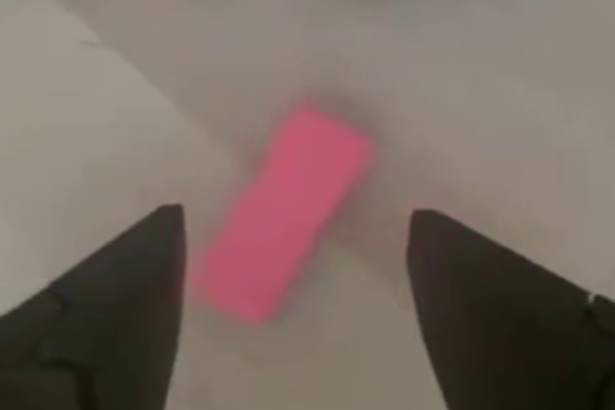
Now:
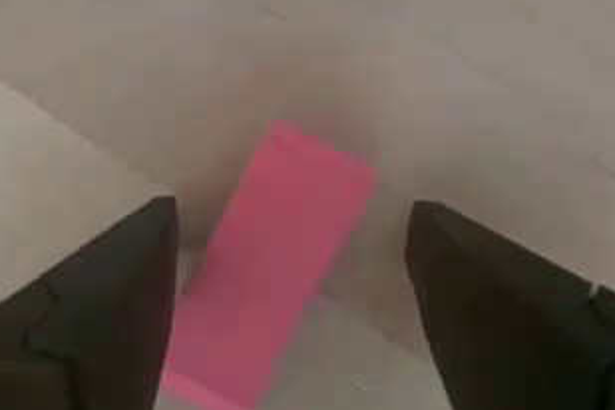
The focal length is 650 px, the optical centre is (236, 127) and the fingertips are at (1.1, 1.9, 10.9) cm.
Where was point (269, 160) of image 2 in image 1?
[293, 130]
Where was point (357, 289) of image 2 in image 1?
[353, 240]
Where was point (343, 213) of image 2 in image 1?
[352, 176]
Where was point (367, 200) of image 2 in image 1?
[364, 166]
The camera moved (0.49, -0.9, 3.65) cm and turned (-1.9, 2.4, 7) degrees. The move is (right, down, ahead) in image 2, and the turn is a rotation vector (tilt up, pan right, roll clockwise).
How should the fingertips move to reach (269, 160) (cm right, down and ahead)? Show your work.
Same point in image 1: (293, 130)
Lens distortion: small
Without the rotation = (293, 130) rotated by (1.9, -2.4, -7) degrees = (264, 103)
Shift in y = 103 - 160 = -57 px
Pixels from centre = 103 - 127 = -24 px
Depth = (focal length * move down - pixels from centre * move ahead) / shift = (650 * (-0.9) - (-24) * 3.65) / (-57) = (-585 - (-87.6)) / (-57) = -497.4 / (-57) = 8.7 cm
Right of the camera = (x - centre x) * depth / focal length = (269 - 236) * 8.7 / 650 = 0.4 cm
Down from the camera = (y - centre y) * depth / focal length = (160 - 127) * 8.7 / 650 = 0.4 cm
Offset = (right, down, depth) - fingertips = (0.4, 0.4, 8.7) - (1.1, 1.9, 10.9) = (-0.7, -1.5, -2.2) cm
Is that point where the fingertips would close? no
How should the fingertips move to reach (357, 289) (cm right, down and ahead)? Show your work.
Same point in image 1: (353, 240)
Lens distortion: small
Without the rotation = (353, 240) rotated by (1.9, -2.4, -7) degrees = (336, 204)
Shift in y = 204 - 289 = -85 px
Pixels from centre = 204 - 127 = 77 px
Depth = (focal length * move down - pixels from centre * move ahead) / shift = (650 * (-0.9) - 77 * 3.65) / (-85) = (-585 - 281.05) / (-85) = -866.05 / (-85) = 10.2 cm
Right of the camera = (x - centre x) * depth / focal length = (357 - 236) * 10.2 / 650 = 1.9 cm
Down from the camera = (y - centre y) * depth / focal length = (289 - 127) * 10.2 / 650 = 2.5 cm
Offset = (right, down, depth) - fingertips = (1.9, 2.5, 10.2) - (1.1, 1.9, 10.9) = (0.8, 0.6, -0.7) cm
Is that point where the fingertips would close? yes
